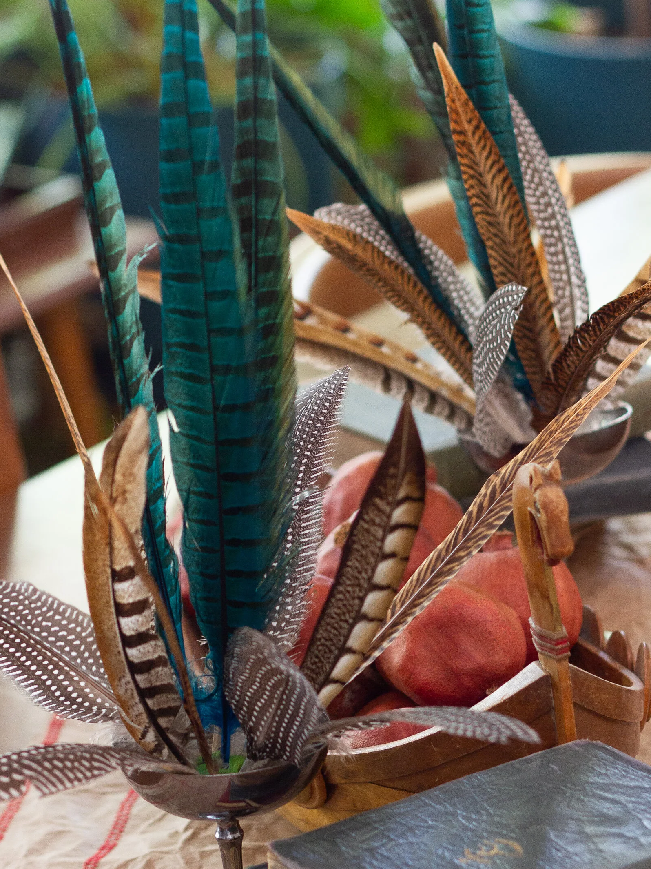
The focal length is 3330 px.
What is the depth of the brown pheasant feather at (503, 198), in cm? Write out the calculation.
Edge pixels: (437, 45), (545, 376)
Real span ≈ 17.8 cm
Span in the image = √((545 - 437)² + (376 - 45)²) = 348 px
Depth = focal length × real span / span in the image = 3330 × 17.8 / 348 = 170.3 cm
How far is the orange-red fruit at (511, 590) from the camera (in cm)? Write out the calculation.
Edge pixels: (485, 543), (575, 642)
Real span ≈ 6.5 cm
Span in the image = √((575 - 485)² + (642 - 543)²) = 134 px
Depth = focal length × real span / span in the image = 3330 × 6.5 / 134 = 161.5 cm
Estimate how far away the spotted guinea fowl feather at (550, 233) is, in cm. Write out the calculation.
Edge pixels: (512, 95), (572, 332)
Real span ≈ 12.9 cm
Span in the image = √((572 - 512)² + (332 - 95)²) = 244 px
Depth = focal length × real span / span in the image = 3330 × 12.9 / 244 = 176.1 cm
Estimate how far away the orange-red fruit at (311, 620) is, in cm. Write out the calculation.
Edge pixels: (325, 575), (292, 660)
Real span ≈ 4.3 cm
Span in the image = √((325 - 292)² + (660 - 575)²) = 91 px
Depth = focal length × real span / span in the image = 3330 × 4.3 / 91 = 157.4 cm
